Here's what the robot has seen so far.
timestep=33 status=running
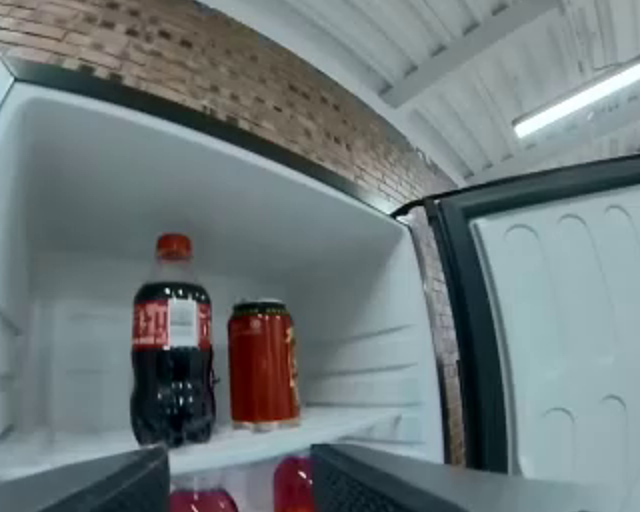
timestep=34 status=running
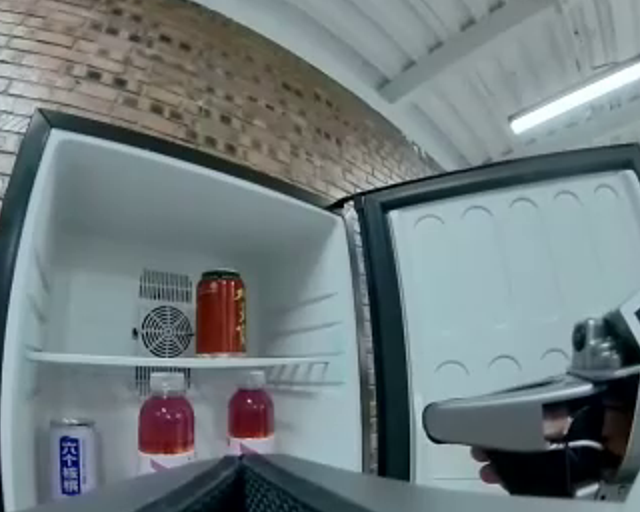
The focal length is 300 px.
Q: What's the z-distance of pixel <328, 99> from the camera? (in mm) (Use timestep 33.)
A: approximately 1401 millimetres
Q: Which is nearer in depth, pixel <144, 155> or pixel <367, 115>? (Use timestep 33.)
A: pixel <144, 155>
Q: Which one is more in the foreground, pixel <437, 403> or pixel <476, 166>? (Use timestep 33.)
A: pixel <437, 403>
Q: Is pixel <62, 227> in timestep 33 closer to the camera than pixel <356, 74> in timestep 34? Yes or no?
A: yes
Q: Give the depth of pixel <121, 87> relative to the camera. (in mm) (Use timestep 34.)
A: approximately 676 millimetres
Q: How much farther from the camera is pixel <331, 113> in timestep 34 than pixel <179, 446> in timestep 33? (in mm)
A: 1313 millimetres
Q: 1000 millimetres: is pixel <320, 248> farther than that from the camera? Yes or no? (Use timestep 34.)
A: no
